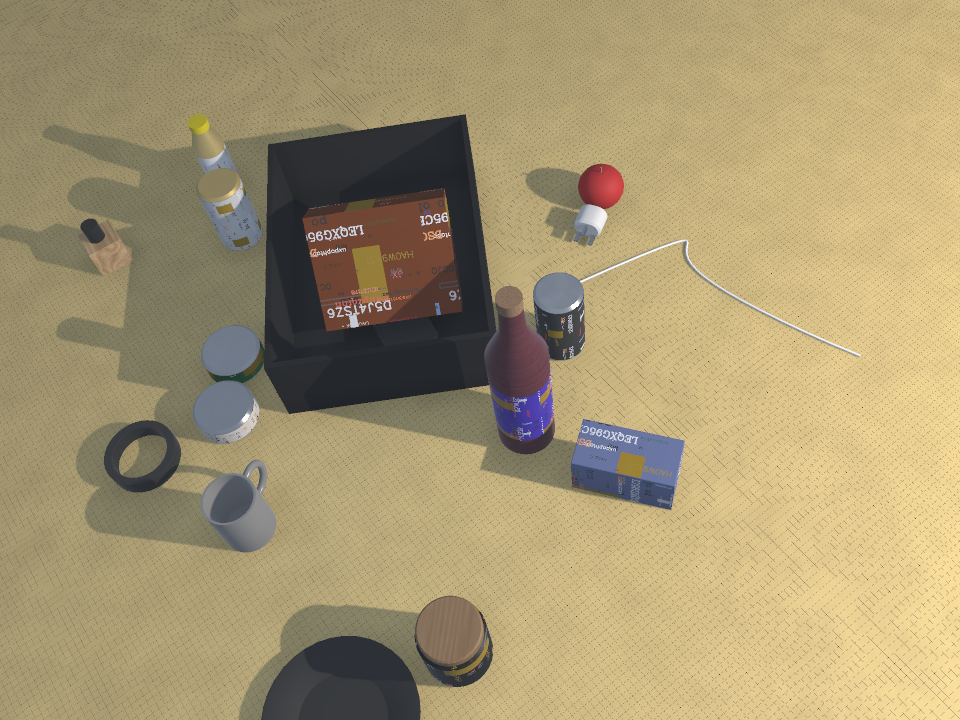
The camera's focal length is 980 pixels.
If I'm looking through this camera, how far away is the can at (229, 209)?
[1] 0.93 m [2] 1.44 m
[2] 1.44 m

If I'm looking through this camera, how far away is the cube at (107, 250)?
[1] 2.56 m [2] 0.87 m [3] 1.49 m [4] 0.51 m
[3] 1.49 m

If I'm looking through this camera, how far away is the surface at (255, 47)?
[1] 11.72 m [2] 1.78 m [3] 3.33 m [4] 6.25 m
[2] 1.78 m

